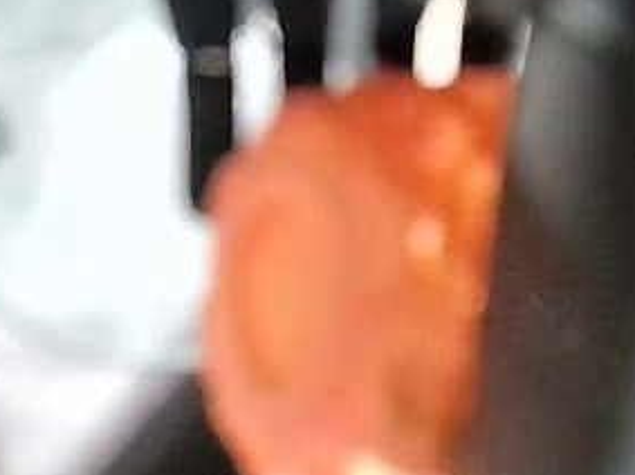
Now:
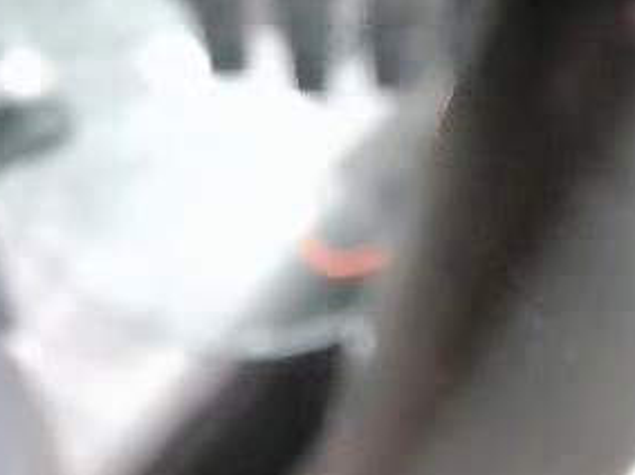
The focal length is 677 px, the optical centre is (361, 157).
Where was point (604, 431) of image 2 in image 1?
moved
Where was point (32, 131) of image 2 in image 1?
out of view
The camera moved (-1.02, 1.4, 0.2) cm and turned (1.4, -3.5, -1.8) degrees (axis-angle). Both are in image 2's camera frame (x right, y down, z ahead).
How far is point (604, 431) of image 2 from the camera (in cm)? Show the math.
Same point in image 1: it moved, so can't triangulate
Depth ≈ 6.3 cm
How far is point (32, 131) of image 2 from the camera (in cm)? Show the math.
Same point in image 1: out of view, so can't triangulate
Depth ≈ 60.5 cm
